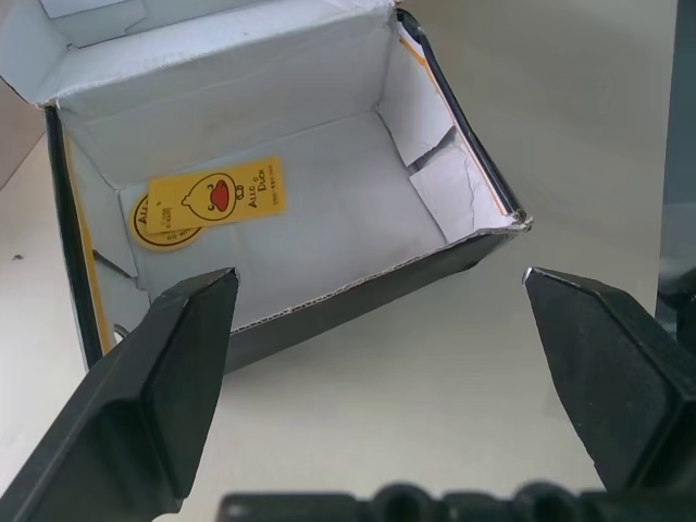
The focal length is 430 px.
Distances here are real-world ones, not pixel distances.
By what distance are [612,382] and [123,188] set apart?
0.838ft

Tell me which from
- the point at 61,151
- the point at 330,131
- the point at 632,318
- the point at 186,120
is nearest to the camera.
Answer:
the point at 632,318

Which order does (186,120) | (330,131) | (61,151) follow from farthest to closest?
(330,131) → (186,120) → (61,151)

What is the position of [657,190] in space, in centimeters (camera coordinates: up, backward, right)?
(4.8, -28.2, 20.6)

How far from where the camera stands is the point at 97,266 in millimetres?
169

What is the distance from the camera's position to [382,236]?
24.6 cm

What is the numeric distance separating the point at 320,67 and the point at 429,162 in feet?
0.255

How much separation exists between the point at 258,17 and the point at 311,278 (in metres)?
0.139

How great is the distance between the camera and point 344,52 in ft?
0.746

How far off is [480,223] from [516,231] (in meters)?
0.030

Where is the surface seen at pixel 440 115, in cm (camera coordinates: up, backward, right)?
(7.2, -20.9, 4.5)

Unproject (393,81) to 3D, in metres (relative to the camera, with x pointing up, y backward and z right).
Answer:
(0.105, -0.246, 0.026)

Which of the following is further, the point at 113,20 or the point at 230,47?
the point at 113,20

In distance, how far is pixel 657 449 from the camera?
0.205ft

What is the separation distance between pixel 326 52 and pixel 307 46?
0.013 meters

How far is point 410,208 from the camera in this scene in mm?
253

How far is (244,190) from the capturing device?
24.9 centimetres

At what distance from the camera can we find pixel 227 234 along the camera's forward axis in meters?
0.241

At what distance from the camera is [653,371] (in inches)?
2.48

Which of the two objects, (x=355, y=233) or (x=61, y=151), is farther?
(x=355, y=233)

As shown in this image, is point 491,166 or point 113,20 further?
point 113,20

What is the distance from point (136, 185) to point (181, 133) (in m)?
0.045

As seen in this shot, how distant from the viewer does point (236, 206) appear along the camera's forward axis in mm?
246
